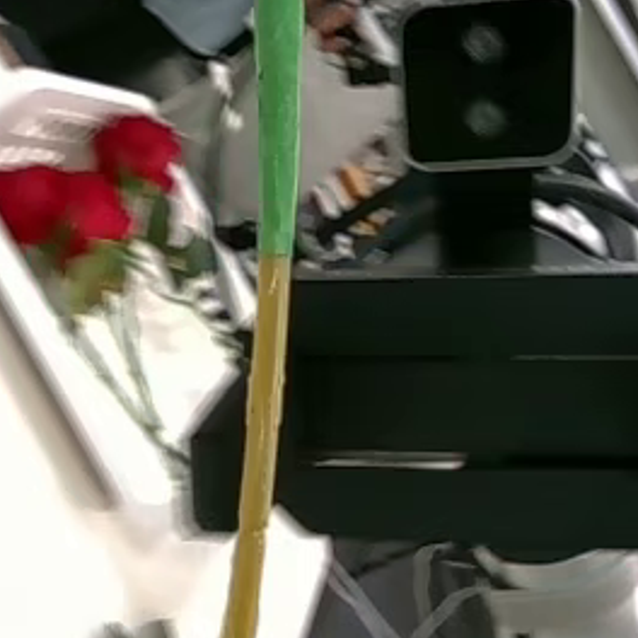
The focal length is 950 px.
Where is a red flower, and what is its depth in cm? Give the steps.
Position in the image: (129, 148)
Endpoints: (94, 141), (179, 158)
Size in the image = √((179 − 94)² + (158 − 141)²) = 87 px
True size ≈ 8.3 cm
Depth = focal length × true size / size in the image = 950 × 8.3 / 87 = 90.6 cm
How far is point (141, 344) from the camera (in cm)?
92.8
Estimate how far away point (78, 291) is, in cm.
80.5
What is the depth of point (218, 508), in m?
0.187
